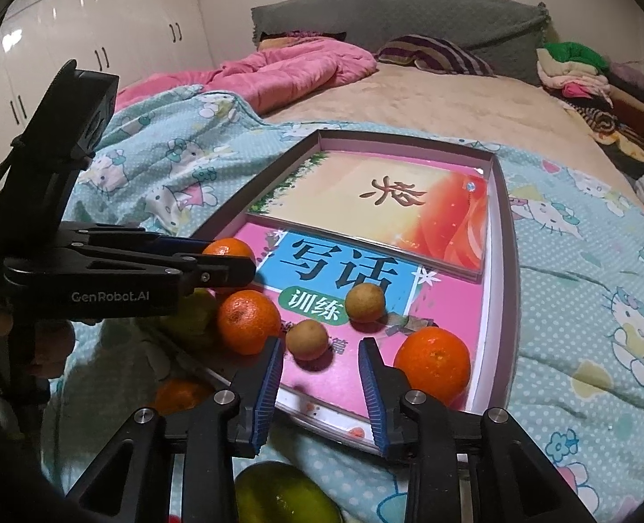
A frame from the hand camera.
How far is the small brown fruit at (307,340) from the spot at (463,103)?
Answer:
0.679 m.
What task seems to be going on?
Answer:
Picking up or sorting fruit with a gripper.
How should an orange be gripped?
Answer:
Close the jaws gently around its middle so the skin isn't bruised.
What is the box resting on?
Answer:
A light blue patterned cloth on the bed.
